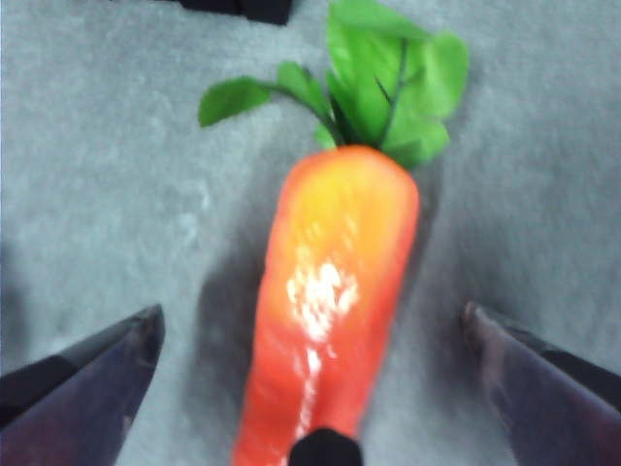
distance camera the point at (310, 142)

about 15.8 cm

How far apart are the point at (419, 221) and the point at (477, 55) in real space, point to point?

about 6.4 cm

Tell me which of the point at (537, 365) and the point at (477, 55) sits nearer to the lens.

the point at (537, 365)

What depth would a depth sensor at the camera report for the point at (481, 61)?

about 15.6 cm

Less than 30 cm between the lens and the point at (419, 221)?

yes

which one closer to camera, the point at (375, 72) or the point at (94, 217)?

the point at (375, 72)

